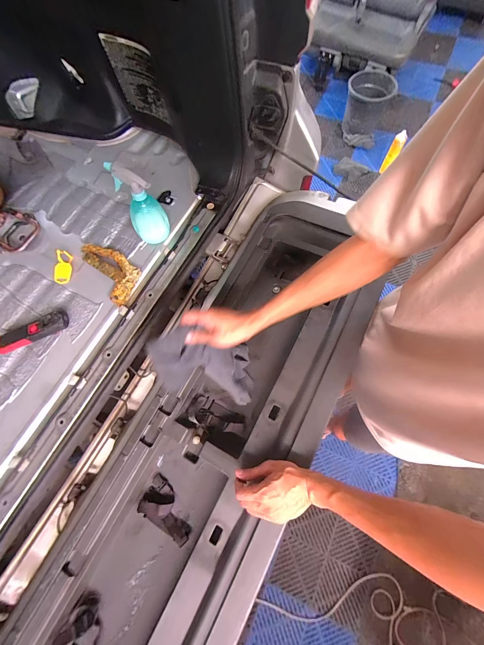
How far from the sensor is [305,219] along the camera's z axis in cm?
67.2

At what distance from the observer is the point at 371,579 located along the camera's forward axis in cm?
110.6

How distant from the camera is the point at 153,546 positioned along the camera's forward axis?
1.684ft

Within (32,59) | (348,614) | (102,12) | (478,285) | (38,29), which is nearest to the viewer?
(478,285)

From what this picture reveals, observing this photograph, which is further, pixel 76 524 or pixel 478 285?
pixel 76 524

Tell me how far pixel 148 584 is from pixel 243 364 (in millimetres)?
451

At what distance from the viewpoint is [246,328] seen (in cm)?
46.0

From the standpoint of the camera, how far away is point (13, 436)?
54.2 cm

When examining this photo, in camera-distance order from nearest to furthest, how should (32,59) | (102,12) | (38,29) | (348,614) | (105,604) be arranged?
(105,604) < (102,12) < (38,29) < (32,59) < (348,614)

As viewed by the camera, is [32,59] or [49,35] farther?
[32,59]

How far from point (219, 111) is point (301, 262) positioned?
54.0 centimetres

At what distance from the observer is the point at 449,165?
256 mm

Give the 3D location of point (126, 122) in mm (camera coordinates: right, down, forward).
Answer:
(-348, -605, 787)

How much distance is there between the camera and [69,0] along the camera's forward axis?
57.8 cm

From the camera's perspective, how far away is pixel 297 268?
2.205 feet

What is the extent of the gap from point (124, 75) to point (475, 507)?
2005mm

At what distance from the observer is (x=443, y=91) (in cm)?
178.5

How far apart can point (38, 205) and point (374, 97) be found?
195.8 centimetres

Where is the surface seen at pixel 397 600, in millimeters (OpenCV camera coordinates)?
(647, 1156, 1080)

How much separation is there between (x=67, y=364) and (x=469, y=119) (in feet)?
2.46

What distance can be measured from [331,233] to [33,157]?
0.90 metres

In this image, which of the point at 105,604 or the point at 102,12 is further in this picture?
the point at 102,12

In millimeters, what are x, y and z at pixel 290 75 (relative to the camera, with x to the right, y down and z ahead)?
(99, -510, 536)
